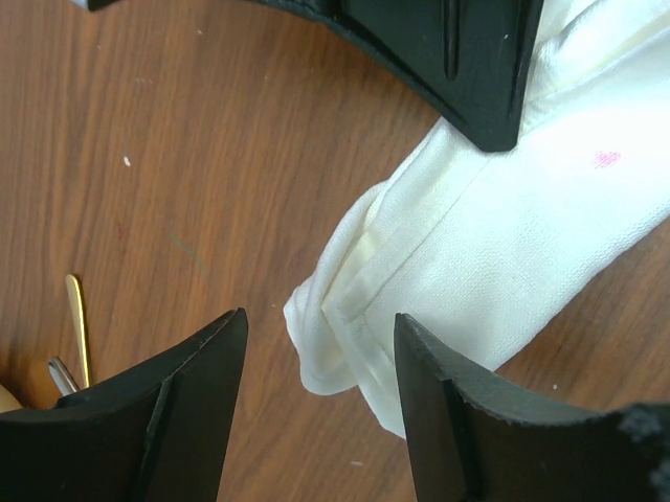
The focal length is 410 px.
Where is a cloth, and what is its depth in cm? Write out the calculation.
Pixel: (475, 243)
Endpoints: (426, 137), (584, 286)
Span in pixels = √((584 - 426)² + (286 - 137)²) = 217 px
True span ≈ 8.1 cm
Depth = focal length · true span / span in pixels = 410 · 8.1 / 217 = 15.3 cm
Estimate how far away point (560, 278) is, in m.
0.147
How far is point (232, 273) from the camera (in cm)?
22.4
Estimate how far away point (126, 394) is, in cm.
7.4
